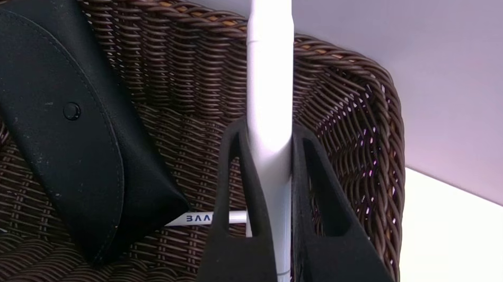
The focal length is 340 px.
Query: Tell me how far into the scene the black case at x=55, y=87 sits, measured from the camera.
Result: 19.9 cm.
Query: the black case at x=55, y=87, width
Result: 6.9 cm.
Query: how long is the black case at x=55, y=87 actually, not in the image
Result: 16.2 cm.
